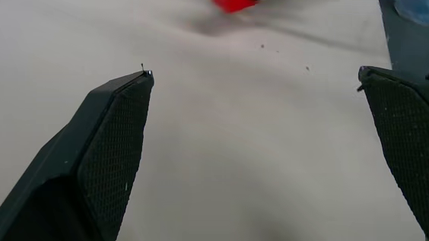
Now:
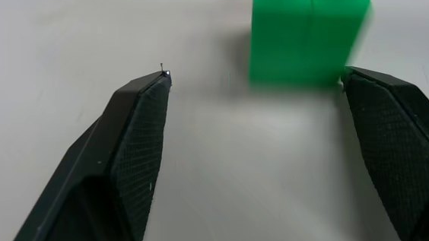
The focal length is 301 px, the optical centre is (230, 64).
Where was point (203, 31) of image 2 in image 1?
[202, 80]
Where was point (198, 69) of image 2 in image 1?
[191, 98]
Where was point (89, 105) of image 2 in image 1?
hidden
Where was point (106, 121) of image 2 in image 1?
on the gripper
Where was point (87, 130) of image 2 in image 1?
on the gripper
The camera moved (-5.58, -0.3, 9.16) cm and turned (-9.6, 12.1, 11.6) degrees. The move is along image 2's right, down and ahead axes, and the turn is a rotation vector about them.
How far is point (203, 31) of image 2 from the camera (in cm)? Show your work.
In image 1: (202, 80)
Lens distortion: small
With the camera's turn undone = (202, 80) rotated by (9.6, -12.1, -11.6) degrees = (134, 41)
Shift in x = 134 − 203 = -69 px
Pixels from centre = 134 − 230 = -96 px
Depth = (focal length × move right − pixels from centre × move ahead) ÷ shift = (301 × (-5.58) − (-96) × 9.16) ÷ (-69) = (-1679.58 − (-879.36)) ÷ (-69) = -800.22 ÷ (-69) = 11.6 cm
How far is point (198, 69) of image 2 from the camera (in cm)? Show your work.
In image 1: (191, 98)
Lens distortion: small
With the camera's turn undone = (191, 98) rotated by (9.6, -12.1, -11.6) degrees = (127, 62)
Shift in x = 127 − 198 = -71 px
Pixels from centre = 127 − 230 = -103 px
Depth = (focal length × move right − pixels from centre × move ahead) ÷ shift = (301 × (-5.58) − (-103) × 9.16) ÷ (-71) = (-1679.58 − (-943.48)) ÷ (-71) = -736.1 ÷ (-71) = 10.4 cm
